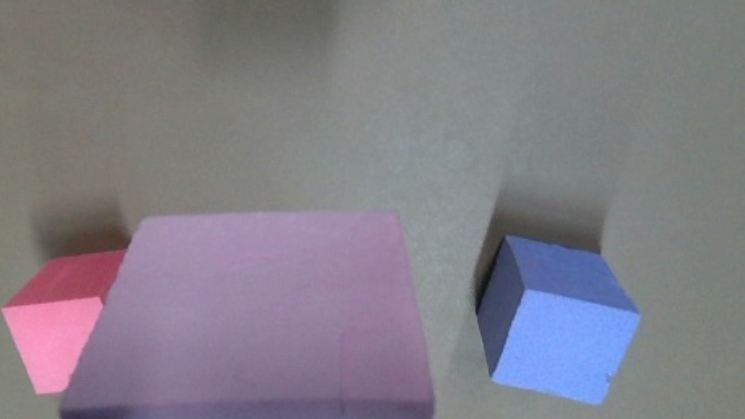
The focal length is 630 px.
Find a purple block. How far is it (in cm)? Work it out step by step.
Pixel: (557, 314)
Endpoints: (480, 303), (632, 337)
Apparent span = sqrt((632 - 480)^2 + (337 - 303)^2) = 156 px
True span: about 8.3 cm
Depth = focal length * true span / apparent span = 630 * 8.3 / 156 = 33.5 cm
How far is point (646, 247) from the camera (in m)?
0.356
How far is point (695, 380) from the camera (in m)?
0.382
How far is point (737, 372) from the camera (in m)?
0.377
